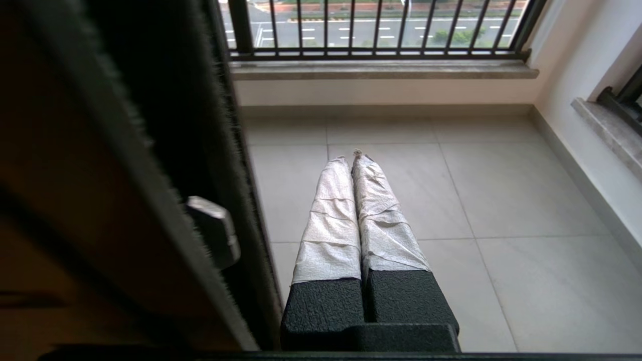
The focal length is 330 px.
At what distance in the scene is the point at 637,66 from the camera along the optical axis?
1356 millimetres

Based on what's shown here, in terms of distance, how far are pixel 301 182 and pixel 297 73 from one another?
1.810 ft

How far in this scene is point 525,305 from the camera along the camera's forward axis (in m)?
1.16

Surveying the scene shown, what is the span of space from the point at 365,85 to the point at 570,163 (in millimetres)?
1067

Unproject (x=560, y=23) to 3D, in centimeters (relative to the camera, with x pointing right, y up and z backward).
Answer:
(112.6, 77.1, -149.8)

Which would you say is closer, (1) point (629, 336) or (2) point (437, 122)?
(1) point (629, 336)

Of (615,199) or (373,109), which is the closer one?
(615,199)

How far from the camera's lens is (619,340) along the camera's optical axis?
3.555 ft

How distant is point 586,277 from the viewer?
122.7 cm

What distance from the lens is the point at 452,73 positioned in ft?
5.39

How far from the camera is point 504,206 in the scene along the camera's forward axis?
144.0 cm

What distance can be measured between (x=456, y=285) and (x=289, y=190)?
78.9 cm

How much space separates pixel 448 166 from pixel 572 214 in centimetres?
55.6

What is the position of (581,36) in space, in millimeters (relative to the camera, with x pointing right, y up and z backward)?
(1222, 711, -1495)

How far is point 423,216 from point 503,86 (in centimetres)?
91.4

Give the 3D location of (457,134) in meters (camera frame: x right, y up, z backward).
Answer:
(0.739, 0.290, -1.743)

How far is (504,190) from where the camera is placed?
4.917ft

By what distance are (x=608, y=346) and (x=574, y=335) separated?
94 millimetres

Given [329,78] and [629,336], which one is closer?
[629,336]

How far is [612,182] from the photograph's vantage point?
1342 millimetres

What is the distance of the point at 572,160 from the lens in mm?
1547
